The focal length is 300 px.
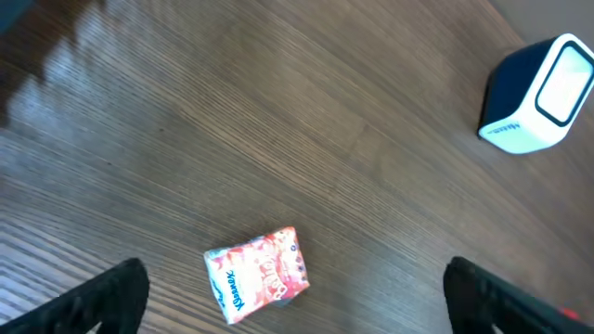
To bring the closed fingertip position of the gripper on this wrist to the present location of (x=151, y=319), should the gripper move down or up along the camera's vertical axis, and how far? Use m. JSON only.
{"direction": "down", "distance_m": 0.083}

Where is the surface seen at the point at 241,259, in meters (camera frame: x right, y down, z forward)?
(-0.043, 0.069, 0.226)

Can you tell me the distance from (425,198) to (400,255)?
7.4cm

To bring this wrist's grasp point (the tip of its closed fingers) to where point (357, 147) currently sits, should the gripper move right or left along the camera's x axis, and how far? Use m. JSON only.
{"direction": "right", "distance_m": 0.063}

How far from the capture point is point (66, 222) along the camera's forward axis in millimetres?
213

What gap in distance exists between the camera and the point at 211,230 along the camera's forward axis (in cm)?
25.2

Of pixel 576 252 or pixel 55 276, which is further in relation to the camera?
pixel 576 252

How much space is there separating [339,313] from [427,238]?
135 millimetres

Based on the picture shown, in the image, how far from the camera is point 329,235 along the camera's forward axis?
0.295 metres

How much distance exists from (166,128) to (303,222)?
0.146m

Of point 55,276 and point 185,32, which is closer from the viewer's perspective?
point 55,276

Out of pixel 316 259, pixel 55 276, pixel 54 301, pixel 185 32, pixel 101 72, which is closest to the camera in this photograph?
pixel 54 301

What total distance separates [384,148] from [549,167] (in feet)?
1.039

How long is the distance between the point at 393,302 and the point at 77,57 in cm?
36.4

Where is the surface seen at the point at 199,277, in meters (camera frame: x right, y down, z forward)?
(-0.081, 0.090, 0.245)

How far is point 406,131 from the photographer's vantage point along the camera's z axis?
0.346 meters

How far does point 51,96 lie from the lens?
215mm

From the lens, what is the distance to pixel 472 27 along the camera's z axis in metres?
0.411

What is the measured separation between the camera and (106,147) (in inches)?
8.91

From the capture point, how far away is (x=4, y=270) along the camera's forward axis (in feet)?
0.648

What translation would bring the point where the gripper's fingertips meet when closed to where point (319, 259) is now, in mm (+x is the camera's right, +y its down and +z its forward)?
(21, 54, 194)

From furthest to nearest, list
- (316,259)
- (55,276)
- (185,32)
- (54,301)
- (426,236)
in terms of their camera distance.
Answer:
(426,236)
(316,259)
(185,32)
(55,276)
(54,301)

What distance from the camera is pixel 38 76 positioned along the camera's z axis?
213 millimetres

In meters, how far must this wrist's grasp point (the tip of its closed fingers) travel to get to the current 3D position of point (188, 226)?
0.175

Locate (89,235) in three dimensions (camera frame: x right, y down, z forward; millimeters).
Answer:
(-153, 49, 218)

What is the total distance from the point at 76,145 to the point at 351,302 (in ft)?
0.903

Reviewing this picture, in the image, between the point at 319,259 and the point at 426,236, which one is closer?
the point at 319,259
